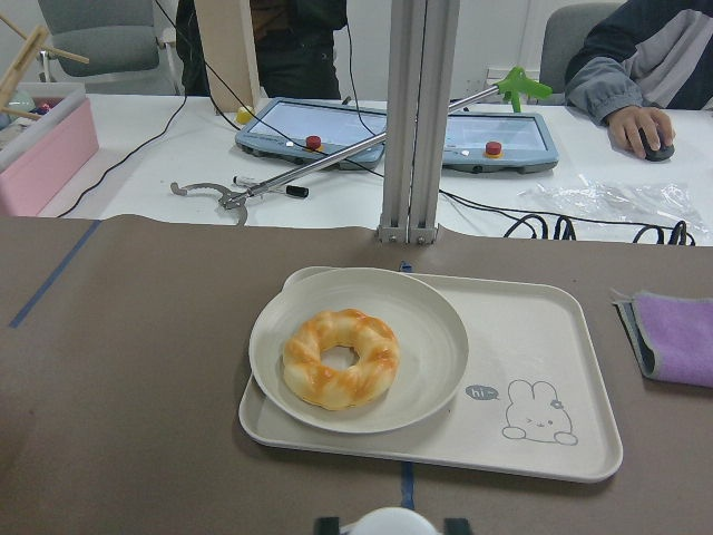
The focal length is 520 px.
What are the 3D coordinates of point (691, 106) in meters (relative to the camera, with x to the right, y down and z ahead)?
(0.787, -0.384, 1.211)

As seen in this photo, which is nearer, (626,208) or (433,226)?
(433,226)

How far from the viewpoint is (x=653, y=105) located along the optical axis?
1.219 metres

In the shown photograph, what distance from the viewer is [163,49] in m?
2.299

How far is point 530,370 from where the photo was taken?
0.479m

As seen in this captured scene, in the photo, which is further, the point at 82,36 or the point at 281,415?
the point at 82,36

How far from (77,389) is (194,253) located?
20.8cm

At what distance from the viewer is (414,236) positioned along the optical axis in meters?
0.620

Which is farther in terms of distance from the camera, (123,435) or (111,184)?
(111,184)

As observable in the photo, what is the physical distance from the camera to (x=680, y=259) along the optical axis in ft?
1.997

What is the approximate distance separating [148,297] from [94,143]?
0.636 metres

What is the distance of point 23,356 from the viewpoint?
1.626ft

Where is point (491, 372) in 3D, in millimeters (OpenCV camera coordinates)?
(125, 95, 478)

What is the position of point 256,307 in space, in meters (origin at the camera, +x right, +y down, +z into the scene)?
(-0.106, 0.039, 0.547)

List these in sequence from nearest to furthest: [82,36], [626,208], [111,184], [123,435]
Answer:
[123,435]
[626,208]
[111,184]
[82,36]

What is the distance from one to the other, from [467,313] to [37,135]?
2.513 ft

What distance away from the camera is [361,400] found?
0.426 metres

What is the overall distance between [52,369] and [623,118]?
1.085 m

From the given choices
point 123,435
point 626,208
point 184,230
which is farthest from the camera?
point 626,208

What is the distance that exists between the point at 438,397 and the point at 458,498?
0.083 m

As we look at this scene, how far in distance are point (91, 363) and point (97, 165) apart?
64.7 cm

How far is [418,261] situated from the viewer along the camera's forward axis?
1.987 ft

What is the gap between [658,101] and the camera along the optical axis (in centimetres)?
121.0
